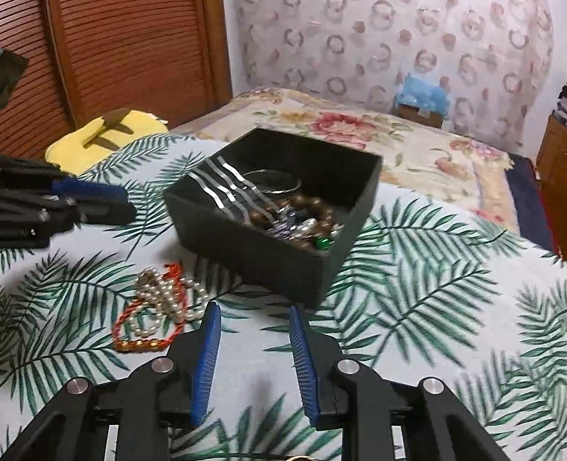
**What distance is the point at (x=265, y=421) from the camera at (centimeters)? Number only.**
13.1

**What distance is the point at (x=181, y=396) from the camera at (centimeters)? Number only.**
6.0

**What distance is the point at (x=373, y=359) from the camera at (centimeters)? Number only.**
15.7

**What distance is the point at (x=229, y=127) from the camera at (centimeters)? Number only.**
101.5

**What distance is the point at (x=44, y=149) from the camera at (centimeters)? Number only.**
63.2

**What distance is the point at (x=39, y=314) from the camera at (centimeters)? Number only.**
17.1

